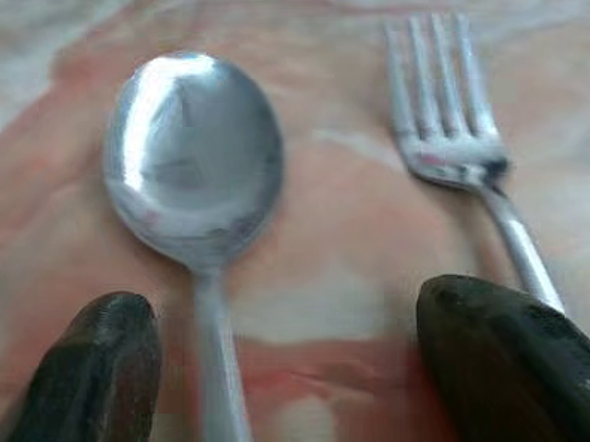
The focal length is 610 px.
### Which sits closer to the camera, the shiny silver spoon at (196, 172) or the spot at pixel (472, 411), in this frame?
It's the spot at pixel (472, 411).

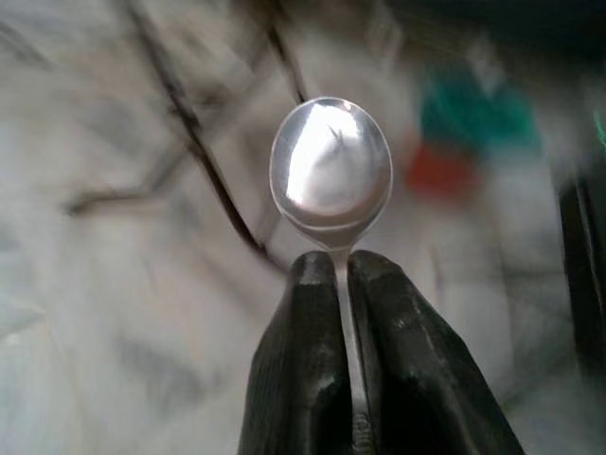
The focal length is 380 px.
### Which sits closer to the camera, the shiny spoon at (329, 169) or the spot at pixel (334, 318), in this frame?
It's the spot at pixel (334, 318).

